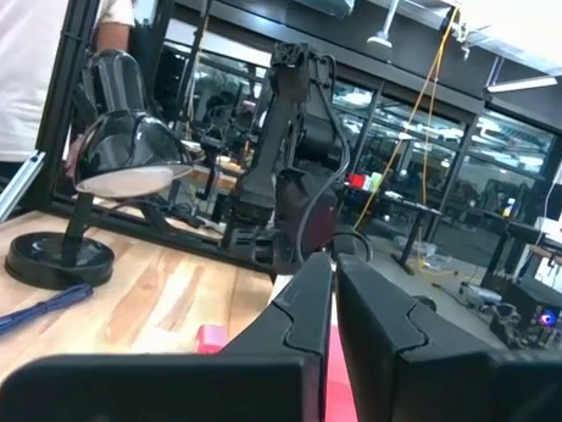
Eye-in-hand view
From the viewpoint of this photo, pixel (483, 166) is 4820mm away.
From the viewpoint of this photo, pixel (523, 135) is 4793mm away.
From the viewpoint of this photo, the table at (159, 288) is 586mm away.
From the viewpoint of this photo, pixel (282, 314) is 71mm away.
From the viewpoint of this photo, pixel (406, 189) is 4817mm away.
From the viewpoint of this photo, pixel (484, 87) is 4587mm away.
